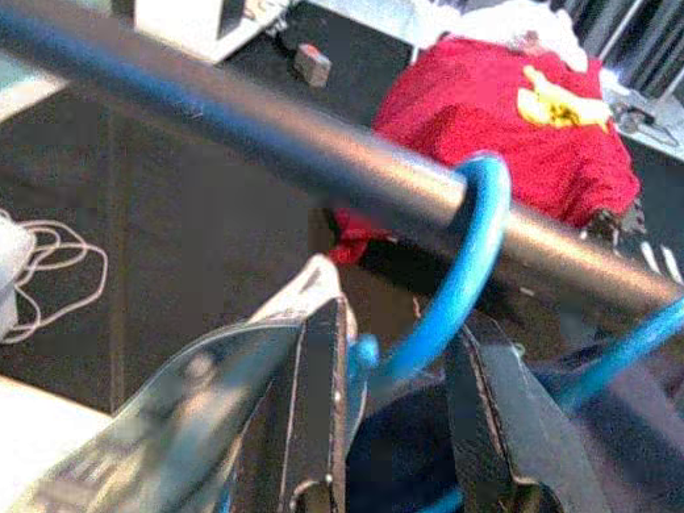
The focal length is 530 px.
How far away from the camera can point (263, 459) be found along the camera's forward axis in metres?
0.073

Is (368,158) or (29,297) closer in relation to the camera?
(368,158)

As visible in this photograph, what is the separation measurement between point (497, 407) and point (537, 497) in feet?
0.044

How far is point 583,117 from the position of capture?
1273 millimetres

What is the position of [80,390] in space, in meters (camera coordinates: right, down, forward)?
(-0.470, 0.240, 0.961)

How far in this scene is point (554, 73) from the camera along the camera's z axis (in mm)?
1451

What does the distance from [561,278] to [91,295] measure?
1139 millimetres

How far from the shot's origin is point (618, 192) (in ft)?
3.780

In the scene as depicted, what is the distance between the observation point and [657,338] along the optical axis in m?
0.107

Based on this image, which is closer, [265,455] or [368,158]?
[265,455]

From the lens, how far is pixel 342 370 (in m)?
0.085

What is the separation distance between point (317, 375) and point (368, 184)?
4.2 centimetres

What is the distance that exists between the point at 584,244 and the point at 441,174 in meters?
0.033

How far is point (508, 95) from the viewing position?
50.95 inches

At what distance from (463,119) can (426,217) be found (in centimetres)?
116.4

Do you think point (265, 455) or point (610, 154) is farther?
point (610, 154)

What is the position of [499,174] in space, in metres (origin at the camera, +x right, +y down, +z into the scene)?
(0.031, -0.016, 0.105)

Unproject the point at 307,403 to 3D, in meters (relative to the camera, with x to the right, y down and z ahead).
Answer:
(-0.005, 0.021, 0.078)

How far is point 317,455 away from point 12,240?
0.865 metres

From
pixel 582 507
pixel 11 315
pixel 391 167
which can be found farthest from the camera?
pixel 11 315

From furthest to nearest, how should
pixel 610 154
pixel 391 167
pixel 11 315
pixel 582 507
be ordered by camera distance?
pixel 610 154 > pixel 11 315 > pixel 391 167 > pixel 582 507

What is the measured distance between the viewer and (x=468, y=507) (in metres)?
0.082

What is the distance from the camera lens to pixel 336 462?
69mm
